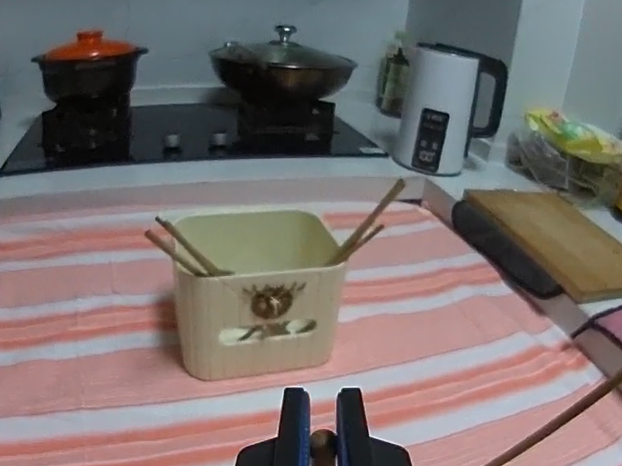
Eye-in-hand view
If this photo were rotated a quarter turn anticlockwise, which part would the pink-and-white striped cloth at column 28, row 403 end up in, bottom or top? bottom
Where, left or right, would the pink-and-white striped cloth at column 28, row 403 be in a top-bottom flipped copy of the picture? left
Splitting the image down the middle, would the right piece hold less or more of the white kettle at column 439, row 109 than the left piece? more
